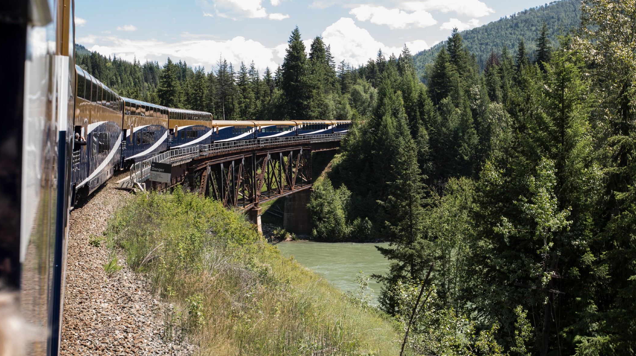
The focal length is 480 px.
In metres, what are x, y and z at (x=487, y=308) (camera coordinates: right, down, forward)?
(5.86, 4.53, 16.37)

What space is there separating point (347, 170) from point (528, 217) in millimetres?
49165

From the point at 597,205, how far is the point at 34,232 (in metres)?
17.9

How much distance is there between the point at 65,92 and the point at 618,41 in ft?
83.1

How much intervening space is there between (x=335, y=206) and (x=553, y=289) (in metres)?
40.3

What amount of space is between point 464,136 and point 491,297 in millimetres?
46409

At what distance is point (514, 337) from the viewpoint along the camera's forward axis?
15484mm

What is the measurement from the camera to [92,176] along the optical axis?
1322 centimetres

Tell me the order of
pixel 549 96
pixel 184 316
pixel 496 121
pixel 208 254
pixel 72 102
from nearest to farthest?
pixel 72 102 → pixel 184 316 → pixel 208 254 → pixel 549 96 → pixel 496 121

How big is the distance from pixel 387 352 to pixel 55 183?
8.78 meters

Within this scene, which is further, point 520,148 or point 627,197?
point 520,148

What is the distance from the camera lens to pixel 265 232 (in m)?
55.3

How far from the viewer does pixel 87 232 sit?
1107 cm

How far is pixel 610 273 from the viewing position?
15.3m

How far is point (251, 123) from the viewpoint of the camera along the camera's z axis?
135ft

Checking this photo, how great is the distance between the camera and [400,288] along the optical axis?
16.1 metres

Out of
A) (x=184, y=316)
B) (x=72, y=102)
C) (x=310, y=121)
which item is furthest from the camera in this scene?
(x=310, y=121)

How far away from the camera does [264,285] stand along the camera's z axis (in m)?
10.4

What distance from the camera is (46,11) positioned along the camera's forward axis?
3.57 feet

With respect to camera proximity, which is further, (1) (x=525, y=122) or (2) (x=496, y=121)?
(2) (x=496, y=121)

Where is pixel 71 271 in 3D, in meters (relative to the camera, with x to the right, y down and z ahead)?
(-4.24, 1.61, 8.25)

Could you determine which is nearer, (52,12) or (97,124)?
(52,12)

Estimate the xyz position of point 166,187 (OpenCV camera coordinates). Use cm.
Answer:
(-726, 46, 2299)
